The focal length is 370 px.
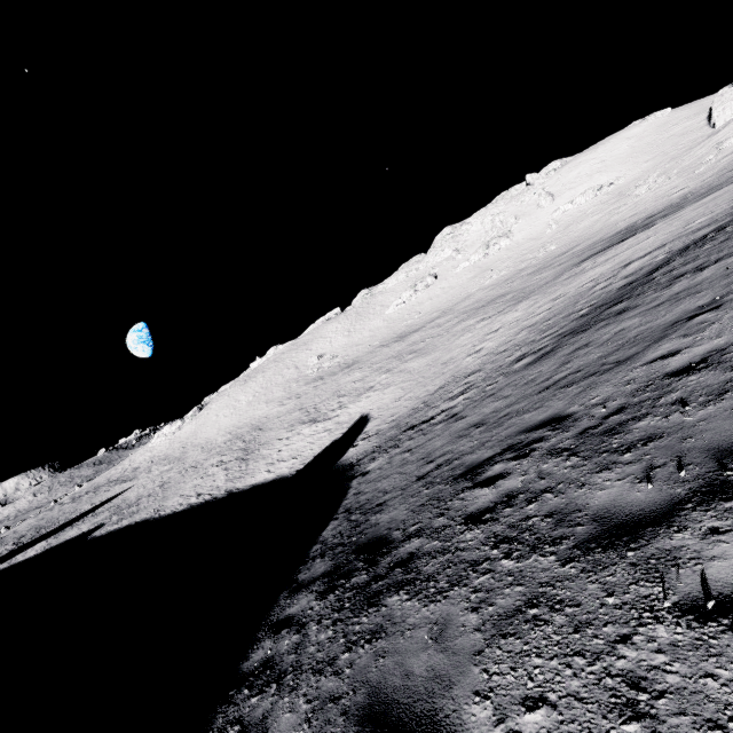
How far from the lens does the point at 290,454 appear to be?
3553 cm

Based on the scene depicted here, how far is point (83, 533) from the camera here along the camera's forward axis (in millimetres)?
44625

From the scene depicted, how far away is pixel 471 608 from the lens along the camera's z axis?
12.0 ft

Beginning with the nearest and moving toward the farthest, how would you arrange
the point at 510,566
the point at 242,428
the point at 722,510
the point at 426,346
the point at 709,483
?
the point at 722,510 → the point at 709,483 → the point at 510,566 → the point at 426,346 → the point at 242,428

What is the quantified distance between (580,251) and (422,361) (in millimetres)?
22678

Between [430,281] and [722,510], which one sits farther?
[430,281]

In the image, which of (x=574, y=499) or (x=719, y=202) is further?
(x=719, y=202)

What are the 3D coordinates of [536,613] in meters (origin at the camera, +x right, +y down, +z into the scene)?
(1.45, 2.11, 3.13)

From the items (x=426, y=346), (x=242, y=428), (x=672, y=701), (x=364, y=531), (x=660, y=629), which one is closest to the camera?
(x=672, y=701)

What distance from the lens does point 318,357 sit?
7219 centimetres

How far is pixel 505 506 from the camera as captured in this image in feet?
17.1

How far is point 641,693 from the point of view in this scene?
2.20 meters

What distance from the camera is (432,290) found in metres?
72.1

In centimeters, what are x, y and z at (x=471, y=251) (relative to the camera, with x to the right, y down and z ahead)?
(2143, -2354, 7494)

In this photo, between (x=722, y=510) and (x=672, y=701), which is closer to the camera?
(x=672, y=701)

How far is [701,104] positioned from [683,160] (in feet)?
82.2

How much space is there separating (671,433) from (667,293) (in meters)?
9.09

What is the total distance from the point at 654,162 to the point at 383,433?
198 ft

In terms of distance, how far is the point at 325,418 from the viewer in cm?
4000

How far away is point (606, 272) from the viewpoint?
21.8 m

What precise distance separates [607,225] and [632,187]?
1096 centimetres

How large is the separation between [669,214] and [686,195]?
37.4ft

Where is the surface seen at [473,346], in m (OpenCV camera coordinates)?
(8.70, -1.63, 29.77)
